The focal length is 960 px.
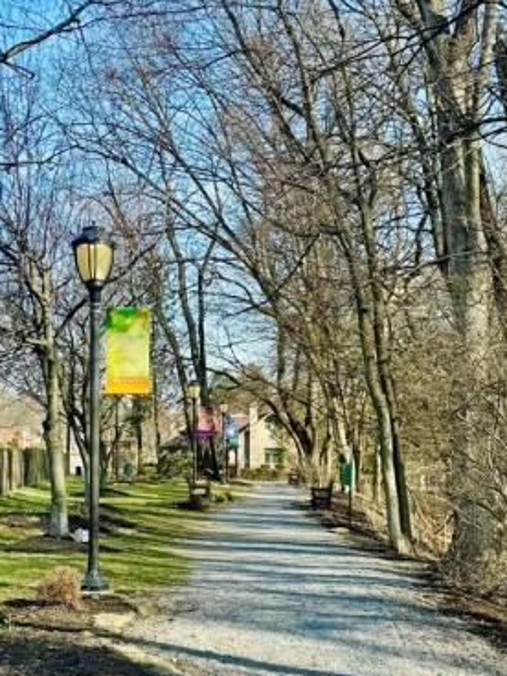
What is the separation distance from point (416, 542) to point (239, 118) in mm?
7996

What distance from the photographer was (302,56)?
1528 centimetres

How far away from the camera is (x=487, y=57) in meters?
10.4

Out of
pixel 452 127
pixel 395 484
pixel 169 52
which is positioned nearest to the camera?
pixel 452 127

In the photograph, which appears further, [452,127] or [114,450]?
[114,450]

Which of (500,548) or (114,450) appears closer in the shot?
(500,548)

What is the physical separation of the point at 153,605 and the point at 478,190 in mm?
6925

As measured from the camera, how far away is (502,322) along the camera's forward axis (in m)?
9.06

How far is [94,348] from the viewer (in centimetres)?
1002

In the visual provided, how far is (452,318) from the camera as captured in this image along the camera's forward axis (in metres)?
12.6

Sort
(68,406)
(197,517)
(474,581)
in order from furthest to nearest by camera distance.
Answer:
(197,517) → (68,406) → (474,581)

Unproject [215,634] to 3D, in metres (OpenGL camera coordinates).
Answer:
(-0.32, -2.55, -8.05)

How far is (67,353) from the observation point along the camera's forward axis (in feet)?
64.2

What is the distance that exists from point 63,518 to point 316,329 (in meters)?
9.60

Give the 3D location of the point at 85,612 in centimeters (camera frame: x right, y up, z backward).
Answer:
(-149, -244, -832)

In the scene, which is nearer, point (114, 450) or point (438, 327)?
point (438, 327)

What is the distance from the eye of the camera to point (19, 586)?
32.9 ft

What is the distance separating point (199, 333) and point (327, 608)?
23358 mm

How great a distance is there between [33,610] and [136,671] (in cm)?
216

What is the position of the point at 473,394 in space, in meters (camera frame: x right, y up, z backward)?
(1.95, -0.51, -8.59)

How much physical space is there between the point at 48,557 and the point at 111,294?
344 inches

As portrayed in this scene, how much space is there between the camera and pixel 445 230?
1325 centimetres

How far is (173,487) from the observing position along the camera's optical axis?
116ft
